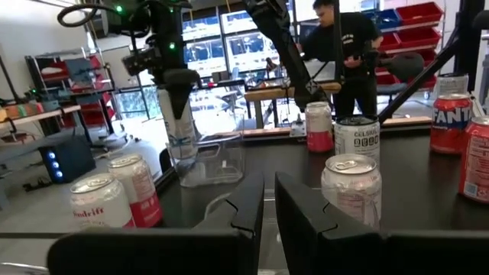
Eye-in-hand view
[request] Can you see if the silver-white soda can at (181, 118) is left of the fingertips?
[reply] Yes.
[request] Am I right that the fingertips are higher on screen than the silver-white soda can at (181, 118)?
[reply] No.
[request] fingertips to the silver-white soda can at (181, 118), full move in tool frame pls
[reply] Left 14.6 cm / down 7.7 cm / forward 39.7 cm.
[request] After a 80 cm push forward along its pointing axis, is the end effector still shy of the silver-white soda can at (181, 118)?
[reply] No.
